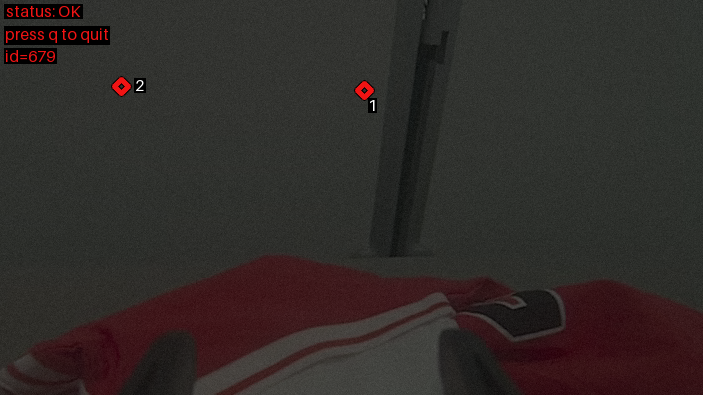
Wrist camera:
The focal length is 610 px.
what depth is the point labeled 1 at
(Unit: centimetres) 70.2 cm
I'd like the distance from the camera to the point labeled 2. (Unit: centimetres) 65.0 cm
